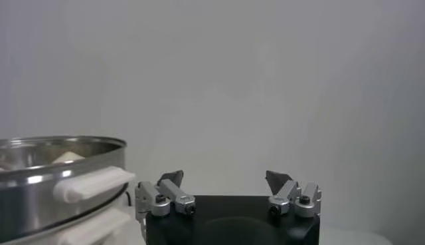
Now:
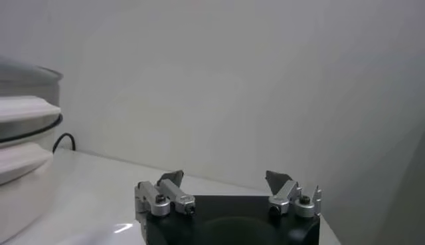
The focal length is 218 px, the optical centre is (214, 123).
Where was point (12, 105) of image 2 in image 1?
[102, 179]
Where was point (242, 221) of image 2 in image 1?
on the gripper
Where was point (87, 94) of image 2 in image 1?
[138, 151]
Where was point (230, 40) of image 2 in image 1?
[261, 83]
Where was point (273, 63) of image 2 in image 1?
[307, 96]
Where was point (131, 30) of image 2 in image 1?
[171, 90]
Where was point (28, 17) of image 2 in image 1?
[87, 95]
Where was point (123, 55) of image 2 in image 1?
[167, 112]
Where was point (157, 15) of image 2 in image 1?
[193, 73]
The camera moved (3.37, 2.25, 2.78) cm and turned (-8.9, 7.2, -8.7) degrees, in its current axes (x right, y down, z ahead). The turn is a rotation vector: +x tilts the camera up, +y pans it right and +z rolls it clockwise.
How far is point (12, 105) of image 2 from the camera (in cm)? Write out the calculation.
In image 1: (102, 179)
Lens distortion: small
Without the rotation = (102, 179) rotated by (8.9, -7.2, 8.7) degrees = (63, 127)
Parallax in x = 63 − 12 = 51 px
Pixels from centre = 63 − 214 = -151 px
Depth = (focal length × move right − pixels from centre × move ahead) / parallax = (218 × 3.37 − (-151) × 2.78) / 51 = (734.66 − (-419.78)) / 51 = 1154.44 / 51 = 22.6 cm
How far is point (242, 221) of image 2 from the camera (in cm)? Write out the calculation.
In image 1: it moves with the camera, so can't triangulate
Depth by eye ≈ 13.6 cm
